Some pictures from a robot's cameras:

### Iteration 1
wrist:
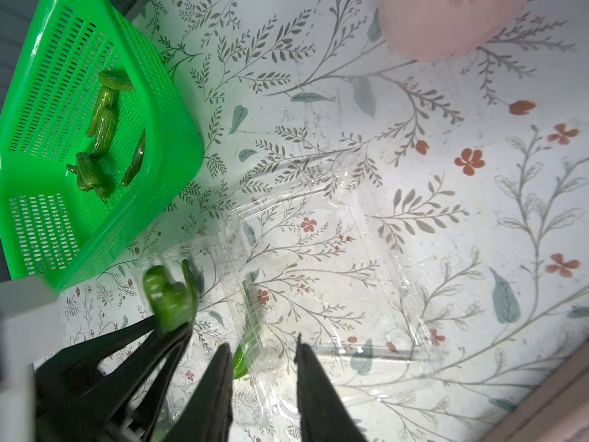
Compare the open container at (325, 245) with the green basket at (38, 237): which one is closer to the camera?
open container
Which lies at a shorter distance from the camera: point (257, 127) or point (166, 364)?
point (166, 364)
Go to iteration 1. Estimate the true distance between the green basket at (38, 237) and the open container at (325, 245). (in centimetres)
45.4

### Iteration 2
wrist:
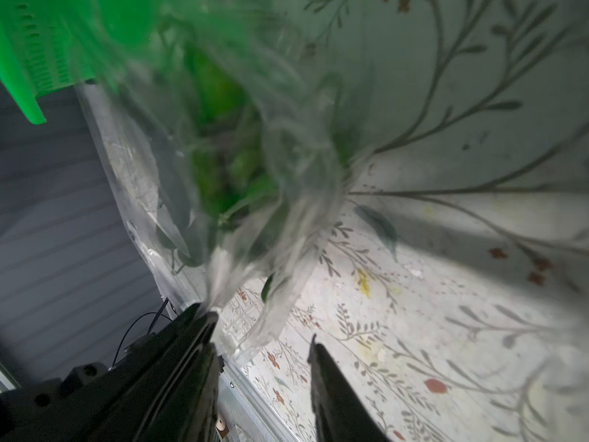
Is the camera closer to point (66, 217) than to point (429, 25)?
no
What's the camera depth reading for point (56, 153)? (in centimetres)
46.8
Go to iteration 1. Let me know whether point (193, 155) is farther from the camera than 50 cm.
no
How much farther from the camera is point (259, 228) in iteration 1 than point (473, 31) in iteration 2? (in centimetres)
19.3
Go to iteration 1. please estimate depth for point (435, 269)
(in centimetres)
20.5
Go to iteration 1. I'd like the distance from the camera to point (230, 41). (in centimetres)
26.6
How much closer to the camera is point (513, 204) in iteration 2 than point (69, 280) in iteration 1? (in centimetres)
19.1
